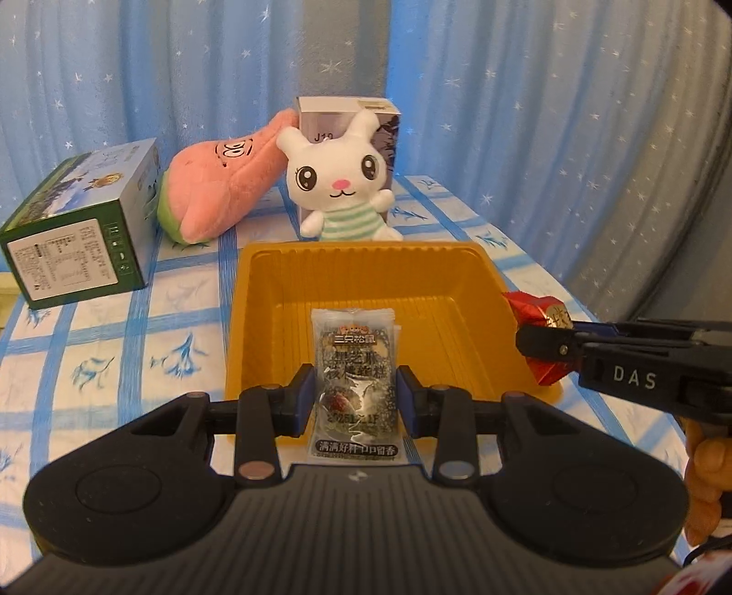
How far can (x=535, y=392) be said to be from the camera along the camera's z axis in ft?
0.860

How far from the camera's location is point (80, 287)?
329 mm

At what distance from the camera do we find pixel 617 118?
0.621 m

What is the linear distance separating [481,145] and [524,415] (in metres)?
0.708

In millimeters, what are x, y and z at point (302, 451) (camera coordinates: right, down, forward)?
(-44, 131, 254)

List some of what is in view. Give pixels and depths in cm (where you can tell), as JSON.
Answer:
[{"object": "orange plastic tray", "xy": [462, 293], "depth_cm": 39.0}, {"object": "green box", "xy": [78, 224], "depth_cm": 28.6}, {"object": "white bunny plush", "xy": [341, 188], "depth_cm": 37.8}, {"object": "pink plush", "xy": [220, 183], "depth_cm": 40.0}, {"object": "clear sesame snack packet", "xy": [353, 366]}]

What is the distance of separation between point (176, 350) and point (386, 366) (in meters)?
0.260

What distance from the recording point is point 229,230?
1.586 feet

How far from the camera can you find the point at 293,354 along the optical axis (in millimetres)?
327

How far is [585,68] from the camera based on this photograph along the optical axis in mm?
507

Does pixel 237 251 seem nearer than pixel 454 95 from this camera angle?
Yes

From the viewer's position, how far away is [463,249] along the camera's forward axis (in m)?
0.378

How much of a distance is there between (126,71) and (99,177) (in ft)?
1.121

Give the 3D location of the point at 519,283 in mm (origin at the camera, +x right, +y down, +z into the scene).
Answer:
(230, -9, 447)

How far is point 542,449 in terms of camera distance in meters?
0.061

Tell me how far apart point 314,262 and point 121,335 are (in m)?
0.237

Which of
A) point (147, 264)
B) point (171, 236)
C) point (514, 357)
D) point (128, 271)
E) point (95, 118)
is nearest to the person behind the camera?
point (514, 357)

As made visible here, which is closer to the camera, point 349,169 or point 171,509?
point 171,509
